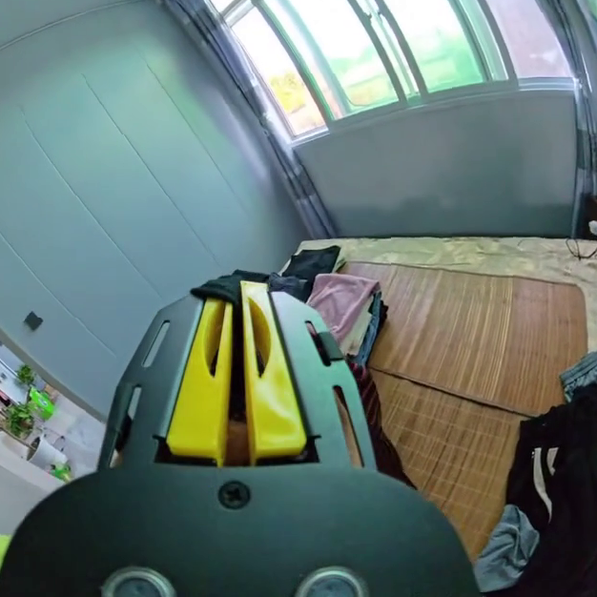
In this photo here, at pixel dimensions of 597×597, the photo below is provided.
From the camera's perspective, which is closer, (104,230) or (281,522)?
(281,522)

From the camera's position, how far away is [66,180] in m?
1.047

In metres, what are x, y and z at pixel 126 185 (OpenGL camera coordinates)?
(-1.036, 0.711, -1.329)

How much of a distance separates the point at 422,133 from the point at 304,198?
110.5 centimetres

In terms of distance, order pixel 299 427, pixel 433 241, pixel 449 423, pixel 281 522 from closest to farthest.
pixel 281 522, pixel 299 427, pixel 449 423, pixel 433 241

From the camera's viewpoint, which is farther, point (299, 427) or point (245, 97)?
point (245, 97)

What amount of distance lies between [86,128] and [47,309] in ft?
3.721

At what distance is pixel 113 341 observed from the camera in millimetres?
1374

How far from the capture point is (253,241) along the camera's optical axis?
2118 mm

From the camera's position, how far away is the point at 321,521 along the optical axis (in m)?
0.043

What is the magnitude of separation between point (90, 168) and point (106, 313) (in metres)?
0.903

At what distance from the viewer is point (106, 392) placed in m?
1.344

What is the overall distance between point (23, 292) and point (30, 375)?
288.8 centimetres

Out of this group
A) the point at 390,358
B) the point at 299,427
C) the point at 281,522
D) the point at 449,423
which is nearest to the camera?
the point at 281,522

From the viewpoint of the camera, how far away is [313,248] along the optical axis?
160.9 cm

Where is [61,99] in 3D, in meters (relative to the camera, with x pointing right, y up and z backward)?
(-1.353, 1.236, -0.899)

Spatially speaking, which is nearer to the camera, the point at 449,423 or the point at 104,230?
the point at 449,423

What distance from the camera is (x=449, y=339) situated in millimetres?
892

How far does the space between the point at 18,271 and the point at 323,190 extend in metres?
2.251

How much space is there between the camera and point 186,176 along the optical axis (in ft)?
5.325

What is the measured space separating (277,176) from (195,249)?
101.4cm

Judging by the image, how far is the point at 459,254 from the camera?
3.755 ft

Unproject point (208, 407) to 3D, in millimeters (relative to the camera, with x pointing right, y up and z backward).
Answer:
(-23, -30, -65)
